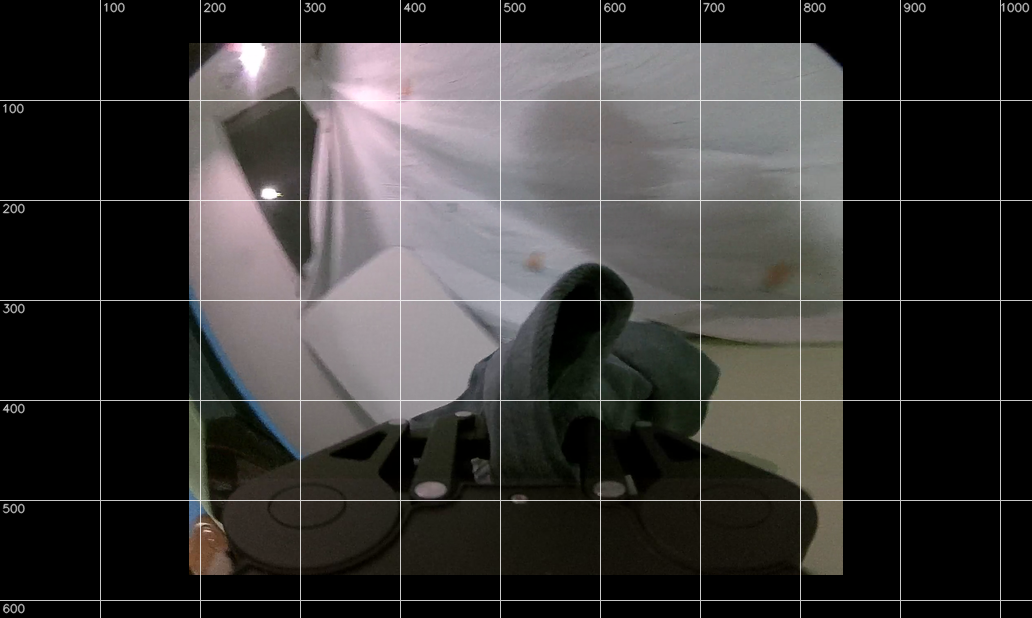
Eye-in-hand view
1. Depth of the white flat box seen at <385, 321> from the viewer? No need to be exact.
744 millimetres
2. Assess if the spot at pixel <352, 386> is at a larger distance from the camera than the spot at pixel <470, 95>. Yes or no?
yes
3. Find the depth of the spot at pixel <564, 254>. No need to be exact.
517 millimetres
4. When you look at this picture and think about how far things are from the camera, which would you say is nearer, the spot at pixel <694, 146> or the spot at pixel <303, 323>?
the spot at pixel <694, 146>
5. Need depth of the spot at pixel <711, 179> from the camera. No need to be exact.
259 millimetres
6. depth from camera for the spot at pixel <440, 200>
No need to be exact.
631 millimetres
